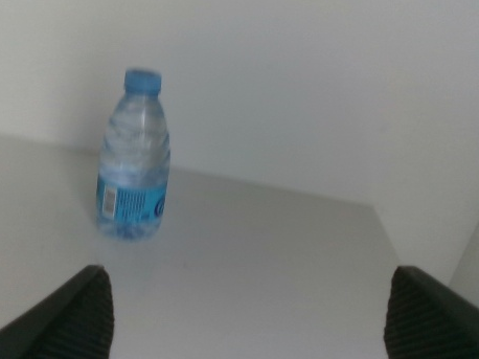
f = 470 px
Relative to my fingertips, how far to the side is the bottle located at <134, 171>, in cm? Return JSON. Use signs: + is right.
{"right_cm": -9.2}

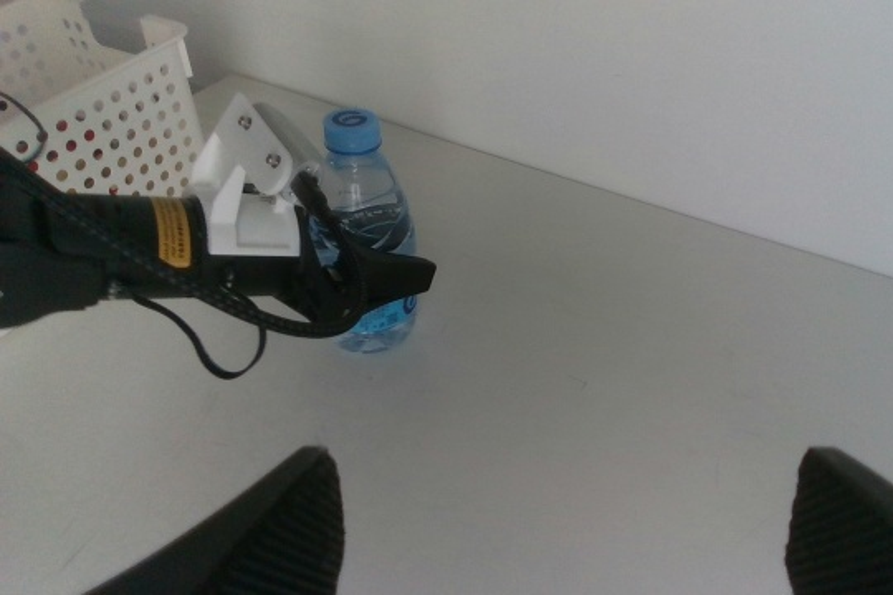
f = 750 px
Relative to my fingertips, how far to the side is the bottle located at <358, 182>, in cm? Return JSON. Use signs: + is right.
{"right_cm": -11.0}

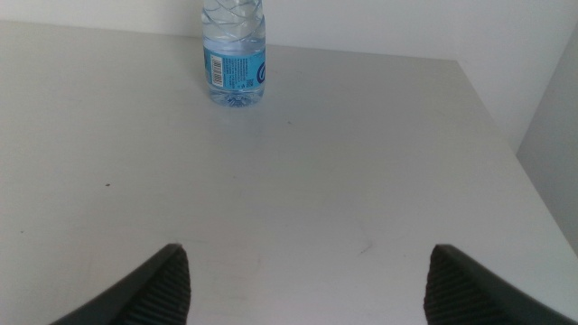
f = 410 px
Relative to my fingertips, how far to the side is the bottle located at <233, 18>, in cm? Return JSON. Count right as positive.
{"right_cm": -6.2}

